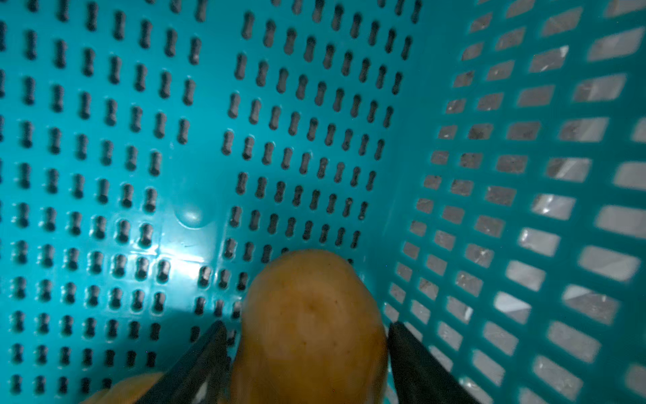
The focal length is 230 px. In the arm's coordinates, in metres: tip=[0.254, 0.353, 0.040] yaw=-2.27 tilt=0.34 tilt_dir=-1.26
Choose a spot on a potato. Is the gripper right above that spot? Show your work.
Potato: at (313, 352)
Spot straight below the gripper: (312, 331)
Error right in the image: about -0.005 m
Error up in the image: about 0.009 m (as if seen from straight overhead; perspective puts the point's pixel below the landing spot)
Image right, in the arm's axes = (cos(yaw), sin(yaw)) = (cos(-2.27), sin(-2.27)) = (-0.644, -0.765)
Image up, in the arm's axes = (-sin(yaw), cos(yaw)) = (0.765, -0.644)
Move = error right * image right + error up * image up = -0.005 * (-0.644, -0.765) + 0.009 * (0.765, -0.644) = (0.010, -0.002) m
Goal = tip + move = (0.254, 0.353) + (0.010, -0.002) = (0.264, 0.351) m
Distance to move = sqrt(0.010^2 + (-0.002)^2) = 0.010 m
Lined up (within 0.02 m)? 0.010 < 0.02, so yes
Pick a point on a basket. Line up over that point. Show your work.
Basket: at (425, 138)
Spot straight below the gripper: (312, 331)
Error right in the image: about 0.058 m
Error up in the image: about 0.076 m
Image right, in the arm's axes = (cos(yaw), sin(yaw)) = (cos(-2.27), sin(-2.27)) = (-0.644, -0.765)
Image up, in the arm's axes = (-sin(yaw), cos(yaw)) = (0.765, -0.644)
Move = error right * image right + error up * image up = 0.058 * (-0.644, -0.765) + 0.076 * (0.765, -0.644) = (0.021, -0.093) m
Goal = tip + move = (0.254, 0.353) + (0.021, -0.093) = (0.275, 0.260) m
Distance to move = sqrt(0.021^2 + (-0.093)^2) = 0.095 m
Lined up to begin with (within 0.02 m)? 0.095 >= 0.02, so no
